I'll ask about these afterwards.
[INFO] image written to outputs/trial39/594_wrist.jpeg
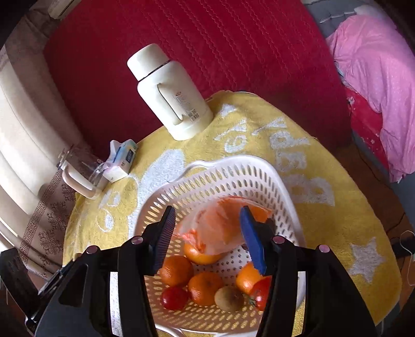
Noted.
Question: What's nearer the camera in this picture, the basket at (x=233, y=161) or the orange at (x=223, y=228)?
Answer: The orange

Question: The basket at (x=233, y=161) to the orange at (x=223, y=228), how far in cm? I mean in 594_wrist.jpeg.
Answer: About 7.2cm

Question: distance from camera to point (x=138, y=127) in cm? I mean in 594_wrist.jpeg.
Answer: About 92.5cm

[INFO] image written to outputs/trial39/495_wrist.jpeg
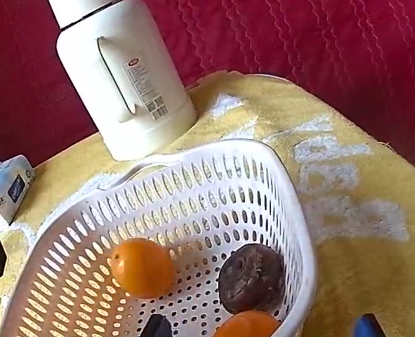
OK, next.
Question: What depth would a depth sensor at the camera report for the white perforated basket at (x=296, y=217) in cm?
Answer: About 15.7cm

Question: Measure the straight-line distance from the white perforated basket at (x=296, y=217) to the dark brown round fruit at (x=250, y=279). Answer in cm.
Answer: About 5.6cm

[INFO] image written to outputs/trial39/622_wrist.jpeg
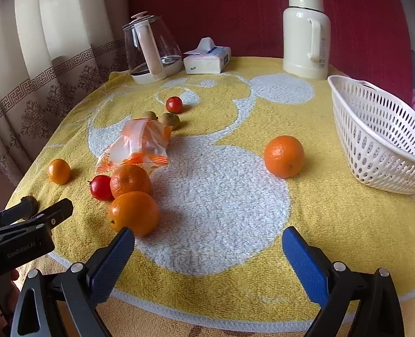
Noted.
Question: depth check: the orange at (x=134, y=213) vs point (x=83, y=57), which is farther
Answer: Point (x=83, y=57)

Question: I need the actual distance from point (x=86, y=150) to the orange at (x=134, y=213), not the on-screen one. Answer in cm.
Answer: About 21.1cm

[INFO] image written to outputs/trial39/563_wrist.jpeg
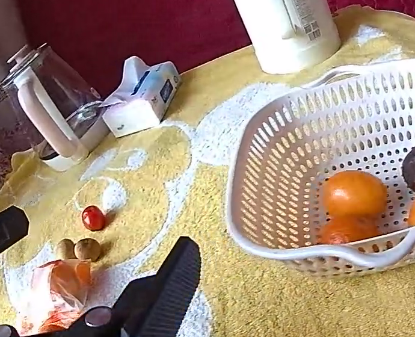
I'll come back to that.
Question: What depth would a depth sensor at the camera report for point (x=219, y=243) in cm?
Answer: About 30.4cm

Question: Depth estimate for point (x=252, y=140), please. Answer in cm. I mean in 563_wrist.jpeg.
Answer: About 27.5cm

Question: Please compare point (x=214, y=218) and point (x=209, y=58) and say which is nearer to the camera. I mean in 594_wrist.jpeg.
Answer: Point (x=214, y=218)

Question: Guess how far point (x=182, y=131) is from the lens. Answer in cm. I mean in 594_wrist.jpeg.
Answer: About 37.5cm

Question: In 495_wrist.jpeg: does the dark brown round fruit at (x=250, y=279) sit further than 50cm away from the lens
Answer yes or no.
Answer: No

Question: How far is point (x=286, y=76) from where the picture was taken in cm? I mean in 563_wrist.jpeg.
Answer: About 48.0cm

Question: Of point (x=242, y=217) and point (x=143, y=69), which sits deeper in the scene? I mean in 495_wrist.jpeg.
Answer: Point (x=143, y=69)

